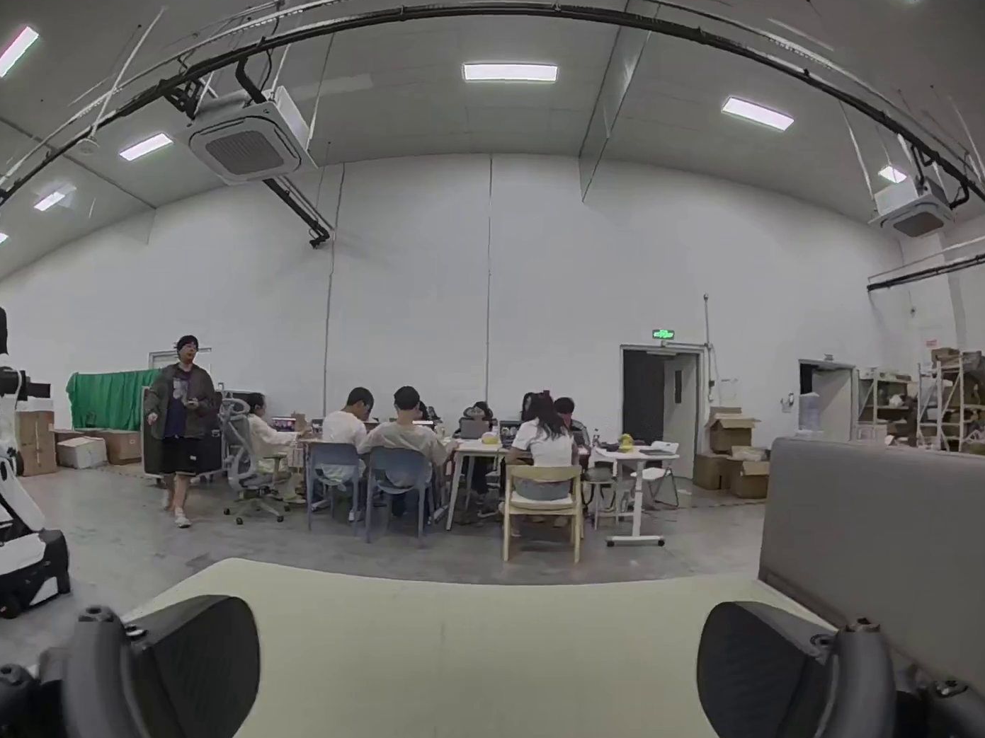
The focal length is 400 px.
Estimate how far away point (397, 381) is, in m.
6.10
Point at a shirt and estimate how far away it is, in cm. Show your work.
Position in the image: (546, 448)
Opposite edges: (516, 436), (572, 456)
Size in the image = √((572 - 516)² + (456 - 436)²) = 59 px
Actual size ≈ 43.5 cm
Depth = focal length × actual size / size in the image = 400 × 43.5 / 59 = 294.9 cm
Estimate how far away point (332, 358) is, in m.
6.13
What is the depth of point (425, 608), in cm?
109.7
